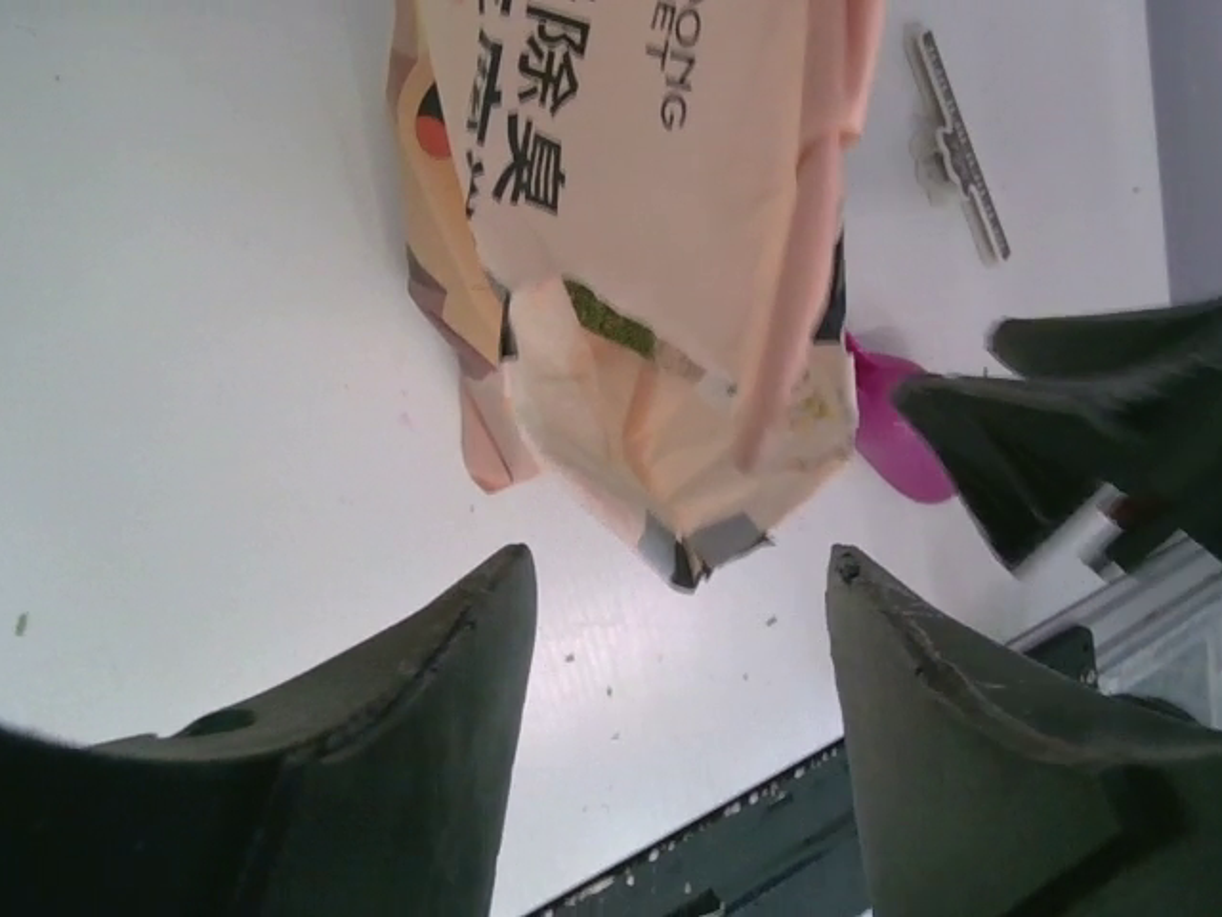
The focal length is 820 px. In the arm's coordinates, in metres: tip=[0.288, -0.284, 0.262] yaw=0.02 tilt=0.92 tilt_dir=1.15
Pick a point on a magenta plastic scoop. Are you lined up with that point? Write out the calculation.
Magenta plastic scoop: at (894, 449)
Spot straight below the gripper: (407, 466)
Error right in the picture ≈ 0.266 m
Error up in the picture ≈ 0.001 m
Picture right, in the arm's axes = (cos(yaw), sin(yaw)) = (cos(0.02), sin(0.02)) = (1.000, 0.020)
Picture up, in the arm's axes = (-sin(yaw), cos(yaw)) = (-0.020, 1.000)
Move = error right · picture right + error up · picture up = 0.266 · (1.000, 0.020) + 0.001 · (-0.020, 1.000) = (0.266, 0.006) m
New position = tip + move = (0.288, -0.284) + (0.266, 0.006) = (0.554, -0.278) m
Distance to move = √(0.266² + 0.006²) = 0.266 m
Lined up (within 0.02 m)? 0.266 ≥ 0.02, so no
